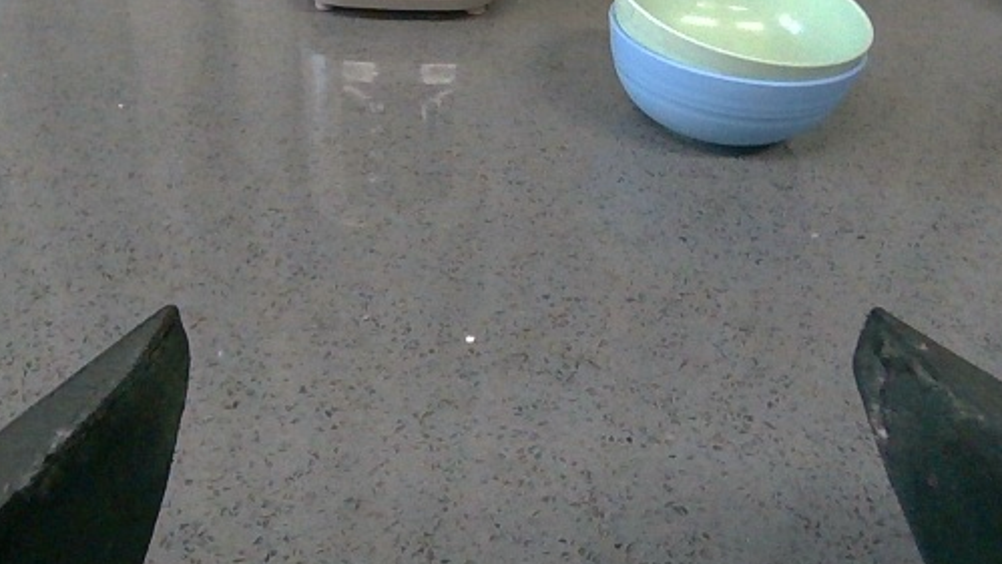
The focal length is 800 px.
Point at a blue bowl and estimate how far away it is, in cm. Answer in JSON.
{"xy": [731, 111], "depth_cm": 39.6}
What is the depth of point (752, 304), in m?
0.333
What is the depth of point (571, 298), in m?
0.331
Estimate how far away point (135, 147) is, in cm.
41.5
